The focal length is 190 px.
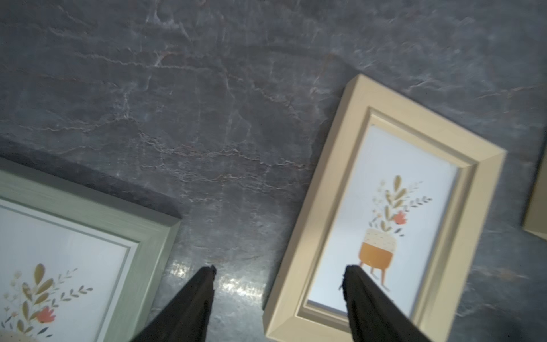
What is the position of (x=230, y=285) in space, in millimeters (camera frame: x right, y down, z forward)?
(-34, 87, 153)

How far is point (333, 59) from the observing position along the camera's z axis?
0.159 metres

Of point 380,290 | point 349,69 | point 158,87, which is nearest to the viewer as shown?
point 380,290

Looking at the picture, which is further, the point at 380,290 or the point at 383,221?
the point at 383,221

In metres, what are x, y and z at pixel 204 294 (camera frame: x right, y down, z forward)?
(-0.029, 0.050, 0.081)

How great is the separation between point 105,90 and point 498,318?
1.275ft

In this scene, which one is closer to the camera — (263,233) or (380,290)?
(380,290)

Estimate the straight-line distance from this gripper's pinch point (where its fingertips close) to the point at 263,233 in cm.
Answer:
6.0

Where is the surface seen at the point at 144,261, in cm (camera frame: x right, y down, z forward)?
(-8.8, 5.9, 13.0)

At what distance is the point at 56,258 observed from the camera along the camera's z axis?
0.128m

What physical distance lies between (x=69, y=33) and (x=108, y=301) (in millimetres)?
180

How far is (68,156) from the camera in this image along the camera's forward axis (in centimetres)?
13.7

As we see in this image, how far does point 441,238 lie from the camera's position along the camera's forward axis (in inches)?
6.47

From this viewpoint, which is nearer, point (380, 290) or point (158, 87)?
point (380, 290)

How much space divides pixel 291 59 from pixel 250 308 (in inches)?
7.53

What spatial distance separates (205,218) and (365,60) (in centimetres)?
18.1

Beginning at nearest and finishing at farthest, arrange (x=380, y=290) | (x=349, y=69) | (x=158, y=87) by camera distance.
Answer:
(x=380, y=290), (x=158, y=87), (x=349, y=69)

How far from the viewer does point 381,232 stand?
0.541ft

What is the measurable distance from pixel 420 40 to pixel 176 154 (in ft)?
0.745

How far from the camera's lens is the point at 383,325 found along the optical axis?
2.52 inches

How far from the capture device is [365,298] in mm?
76

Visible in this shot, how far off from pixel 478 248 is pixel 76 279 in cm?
32.8

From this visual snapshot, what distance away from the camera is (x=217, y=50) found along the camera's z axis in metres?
0.146

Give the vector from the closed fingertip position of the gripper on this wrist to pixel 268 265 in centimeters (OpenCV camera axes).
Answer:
(-0.4, 2.3, 6.1)

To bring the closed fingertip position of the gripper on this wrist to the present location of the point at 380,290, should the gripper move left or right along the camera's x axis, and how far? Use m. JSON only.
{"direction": "right", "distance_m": 0.042}

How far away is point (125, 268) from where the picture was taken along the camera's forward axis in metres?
0.130

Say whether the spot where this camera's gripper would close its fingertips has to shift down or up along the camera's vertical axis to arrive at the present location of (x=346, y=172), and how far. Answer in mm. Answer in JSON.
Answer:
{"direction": "up", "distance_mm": 48}
